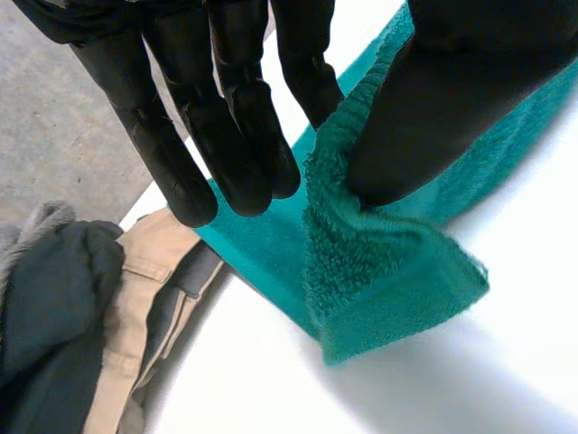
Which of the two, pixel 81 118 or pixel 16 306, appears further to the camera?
pixel 81 118

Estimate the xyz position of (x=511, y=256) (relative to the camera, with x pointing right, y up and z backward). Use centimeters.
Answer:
(14.7, -2.4, -23.3)

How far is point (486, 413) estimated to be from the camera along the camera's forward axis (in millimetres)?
193

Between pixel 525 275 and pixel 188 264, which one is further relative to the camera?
pixel 188 264

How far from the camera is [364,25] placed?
0.486m

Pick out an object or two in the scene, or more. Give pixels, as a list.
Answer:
- green towel [379, 270]

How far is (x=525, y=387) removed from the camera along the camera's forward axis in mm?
192

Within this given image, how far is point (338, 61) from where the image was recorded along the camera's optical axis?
1.553 feet

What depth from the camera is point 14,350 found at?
242 millimetres

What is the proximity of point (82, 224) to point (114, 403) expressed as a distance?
0.486 ft

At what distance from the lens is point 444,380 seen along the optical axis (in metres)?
0.210

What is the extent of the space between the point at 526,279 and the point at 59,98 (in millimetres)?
683

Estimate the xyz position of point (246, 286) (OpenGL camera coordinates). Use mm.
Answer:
(-40, -61, -327)

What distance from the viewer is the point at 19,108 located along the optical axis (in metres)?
0.553

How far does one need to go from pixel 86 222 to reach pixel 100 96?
405mm

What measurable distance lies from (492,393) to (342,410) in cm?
8.8

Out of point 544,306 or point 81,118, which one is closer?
point 544,306

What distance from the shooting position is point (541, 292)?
0.214m
